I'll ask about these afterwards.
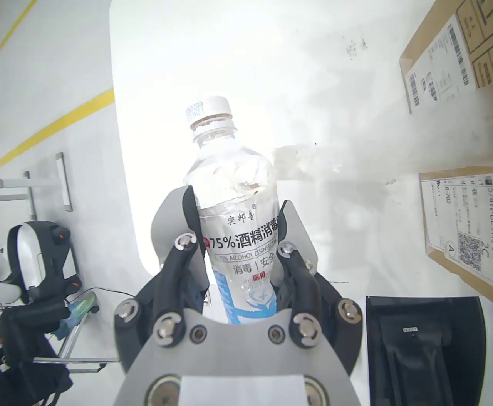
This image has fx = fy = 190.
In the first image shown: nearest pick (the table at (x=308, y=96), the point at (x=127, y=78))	The table at (x=308, y=96)
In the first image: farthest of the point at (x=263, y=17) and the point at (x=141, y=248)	The point at (x=141, y=248)
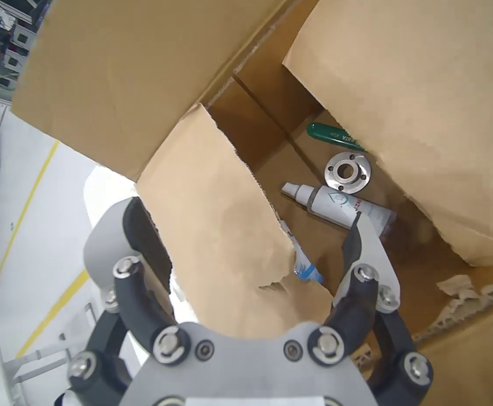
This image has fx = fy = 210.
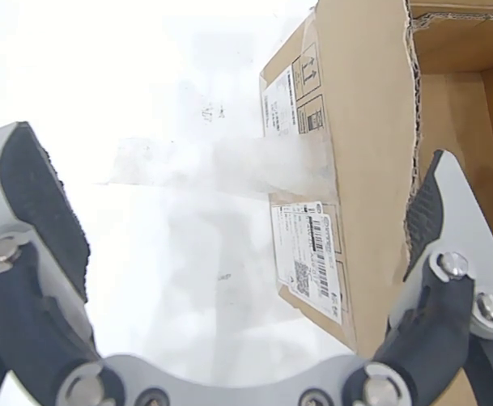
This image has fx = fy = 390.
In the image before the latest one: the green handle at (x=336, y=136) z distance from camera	27.6 centimetres
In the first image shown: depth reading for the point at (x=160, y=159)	32.1 centimetres
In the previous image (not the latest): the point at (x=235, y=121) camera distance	24.4 centimetres
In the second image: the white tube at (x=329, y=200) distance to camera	25.8 centimetres
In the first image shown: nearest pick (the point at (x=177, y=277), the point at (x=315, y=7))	The point at (x=177, y=277)
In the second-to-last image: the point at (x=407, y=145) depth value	13.3 centimetres
